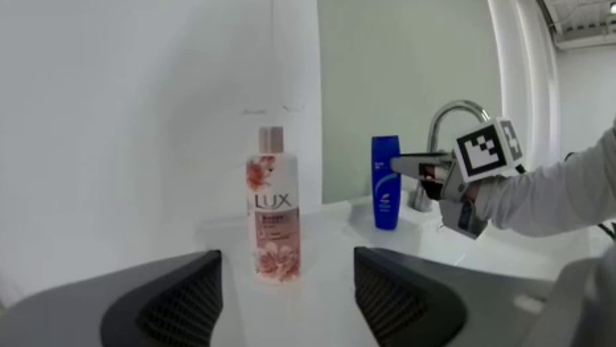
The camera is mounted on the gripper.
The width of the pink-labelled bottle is 0.064m.
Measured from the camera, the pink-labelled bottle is 0.241m away.
